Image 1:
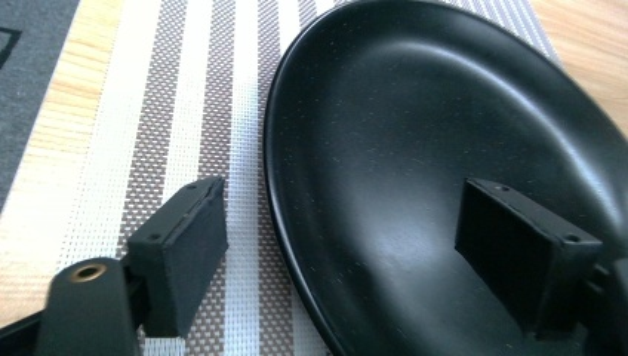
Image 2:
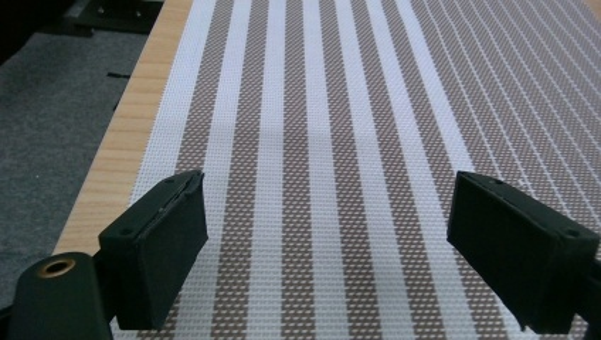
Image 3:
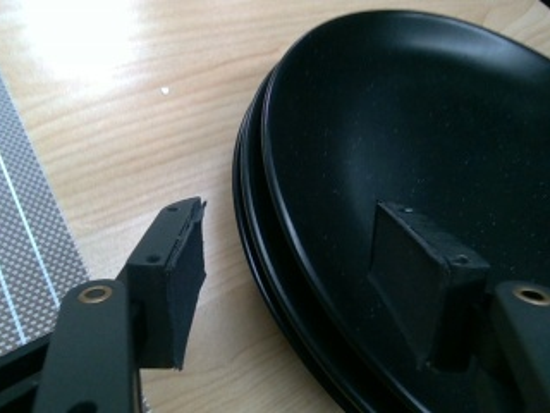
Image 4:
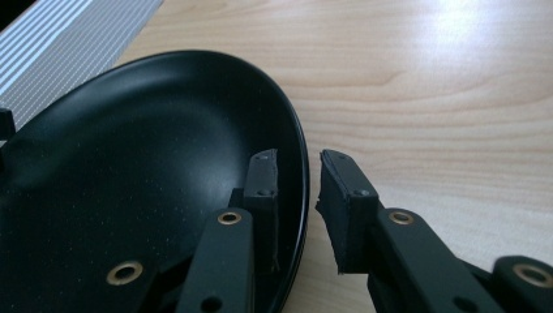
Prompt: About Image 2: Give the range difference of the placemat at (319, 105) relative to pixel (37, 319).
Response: Measured from the camera, the placemat at (319, 105) sits behind pixel (37, 319) by 109mm.

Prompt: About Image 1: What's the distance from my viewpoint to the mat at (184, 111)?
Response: The range from the camera to the mat at (184, 111) is 129mm.

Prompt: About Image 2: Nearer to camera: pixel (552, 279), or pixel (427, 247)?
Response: Of pixel (427, 247) and pixel (552, 279), the one nearer the lens is pixel (552, 279).

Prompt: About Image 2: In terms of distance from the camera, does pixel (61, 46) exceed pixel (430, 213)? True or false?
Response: true

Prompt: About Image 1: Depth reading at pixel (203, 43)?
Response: The camera sees pixel (203, 43) at a depth of 146mm.

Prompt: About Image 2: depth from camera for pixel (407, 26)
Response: Pixel (407, 26) sits 205mm from the camera.

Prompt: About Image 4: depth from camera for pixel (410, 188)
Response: The distance from the camera to pixel (410, 188) is 148mm.

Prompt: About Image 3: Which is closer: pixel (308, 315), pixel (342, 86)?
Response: Checking pixel (308, 315) against pixel (342, 86), the one with less depth is pixel (308, 315).

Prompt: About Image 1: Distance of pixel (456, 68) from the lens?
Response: Looking through the camera, pixel (456, 68) is about 184mm away.

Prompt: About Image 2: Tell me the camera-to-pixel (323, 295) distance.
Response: From where the picture was taken, pixel (323, 295) is about 107mm away.

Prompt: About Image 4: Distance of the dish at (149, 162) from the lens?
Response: The dish at (149, 162) lies at roughly 186mm from the camera.

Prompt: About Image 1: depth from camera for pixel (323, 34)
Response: The z-distance from the camera to pixel (323, 34) is 138mm.

